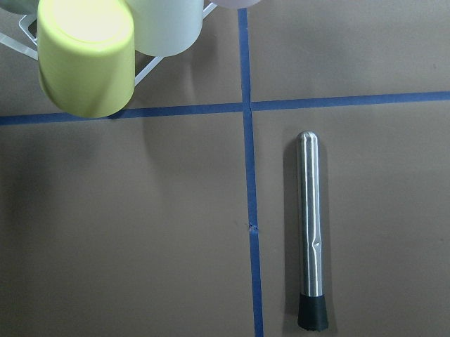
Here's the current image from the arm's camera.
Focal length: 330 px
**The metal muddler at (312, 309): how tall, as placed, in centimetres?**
2.1 cm

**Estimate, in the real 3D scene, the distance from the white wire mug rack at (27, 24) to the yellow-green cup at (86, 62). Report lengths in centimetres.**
20.3 cm

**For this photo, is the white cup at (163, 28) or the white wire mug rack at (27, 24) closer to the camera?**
the white cup

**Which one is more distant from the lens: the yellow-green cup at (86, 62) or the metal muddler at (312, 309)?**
the metal muddler

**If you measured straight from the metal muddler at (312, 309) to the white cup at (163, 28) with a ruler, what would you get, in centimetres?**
30.3 cm

